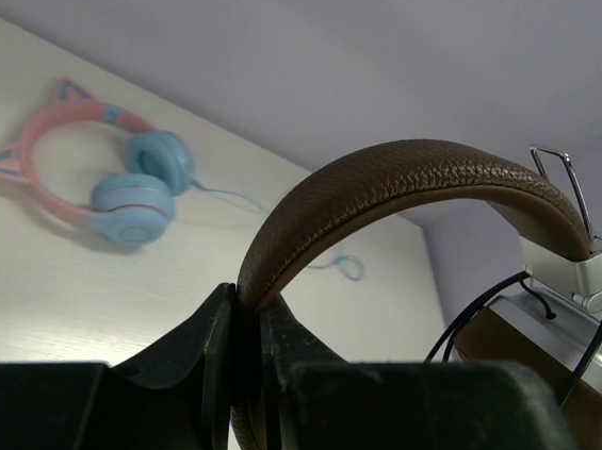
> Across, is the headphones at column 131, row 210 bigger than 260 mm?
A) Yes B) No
B
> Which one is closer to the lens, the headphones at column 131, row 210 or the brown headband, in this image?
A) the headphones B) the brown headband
B
